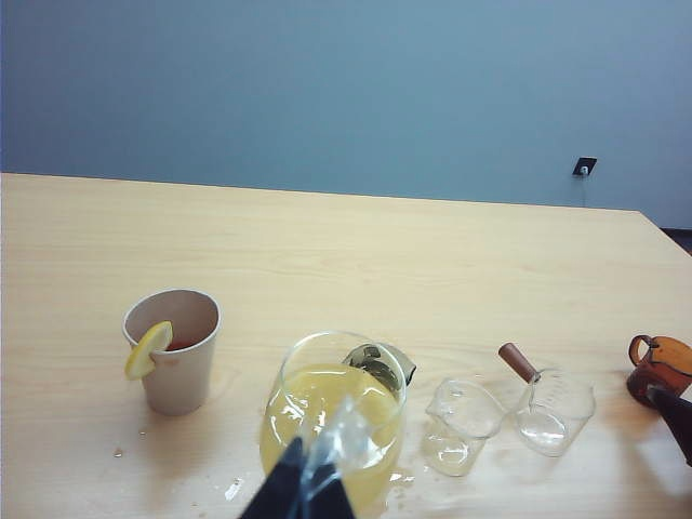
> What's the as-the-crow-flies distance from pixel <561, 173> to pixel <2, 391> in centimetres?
229.3cm
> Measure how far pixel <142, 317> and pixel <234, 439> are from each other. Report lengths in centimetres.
13.2cm
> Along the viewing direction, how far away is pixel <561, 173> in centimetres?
227.4cm
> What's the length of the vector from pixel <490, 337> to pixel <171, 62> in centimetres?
152.6cm
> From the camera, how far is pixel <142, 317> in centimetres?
41.5cm
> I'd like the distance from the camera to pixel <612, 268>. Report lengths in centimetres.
77.4cm
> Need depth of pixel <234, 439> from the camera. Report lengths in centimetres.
43.1cm
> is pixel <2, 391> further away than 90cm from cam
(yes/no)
No
